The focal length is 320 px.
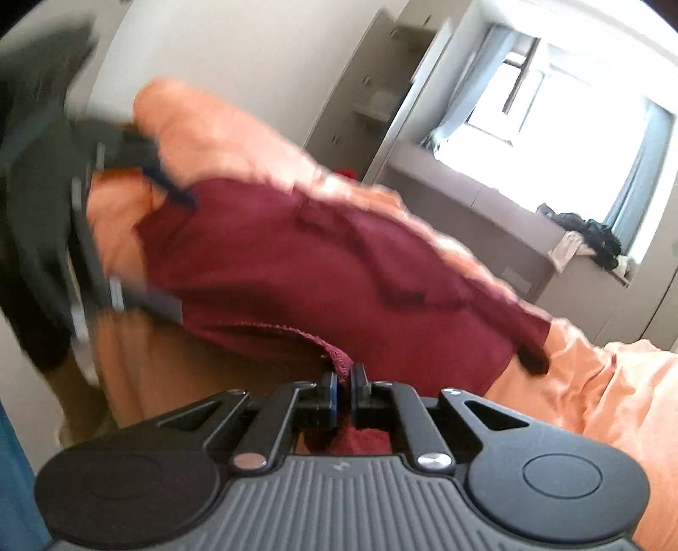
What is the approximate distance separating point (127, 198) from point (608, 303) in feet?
7.088

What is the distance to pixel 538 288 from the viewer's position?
1.897 m

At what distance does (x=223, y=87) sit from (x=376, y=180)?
1202mm

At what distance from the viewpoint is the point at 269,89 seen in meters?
1.628

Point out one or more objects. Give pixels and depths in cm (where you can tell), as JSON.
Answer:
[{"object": "orange bedding", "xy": [614, 389]}, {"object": "open wardrobe", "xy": [373, 98], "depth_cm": 217.3}]

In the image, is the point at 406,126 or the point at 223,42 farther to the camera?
the point at 406,126

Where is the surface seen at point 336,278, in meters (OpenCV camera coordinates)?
(-0.005, -0.013, 0.231)

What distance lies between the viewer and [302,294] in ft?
0.711

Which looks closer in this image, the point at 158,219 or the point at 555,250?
the point at 158,219

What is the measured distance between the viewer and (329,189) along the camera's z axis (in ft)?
2.726

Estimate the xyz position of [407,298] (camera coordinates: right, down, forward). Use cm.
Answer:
(4.9, 0.2, 23.9)

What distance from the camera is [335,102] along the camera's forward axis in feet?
6.689

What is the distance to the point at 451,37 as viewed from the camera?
1622 millimetres

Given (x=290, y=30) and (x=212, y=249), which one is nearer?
(x=212, y=249)

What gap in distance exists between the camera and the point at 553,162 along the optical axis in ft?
6.710

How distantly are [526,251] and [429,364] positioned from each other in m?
2.321

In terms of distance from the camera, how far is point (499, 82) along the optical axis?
80.58 inches

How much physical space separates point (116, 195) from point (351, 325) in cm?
42.6
